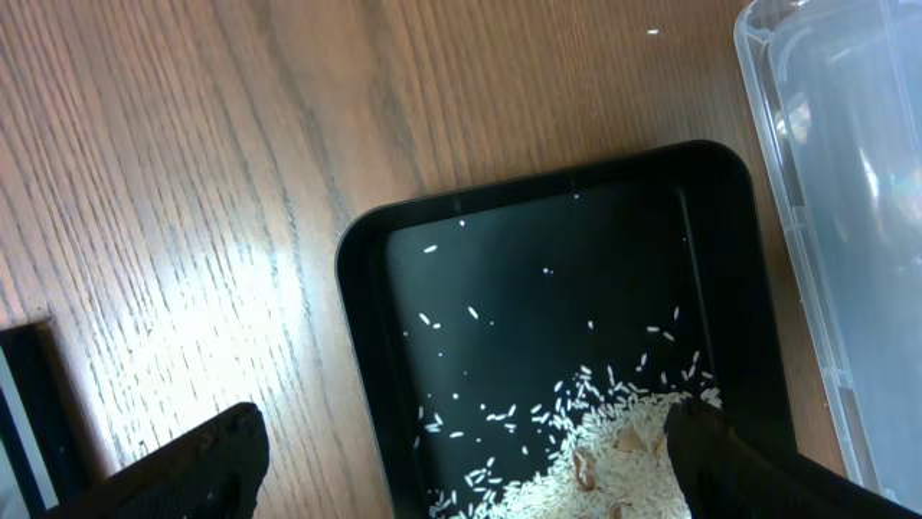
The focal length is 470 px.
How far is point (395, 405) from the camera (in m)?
0.235
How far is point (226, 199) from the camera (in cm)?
23.0
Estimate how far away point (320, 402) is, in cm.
24.1
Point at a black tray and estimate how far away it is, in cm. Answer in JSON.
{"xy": [638, 224], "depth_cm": 24.5}
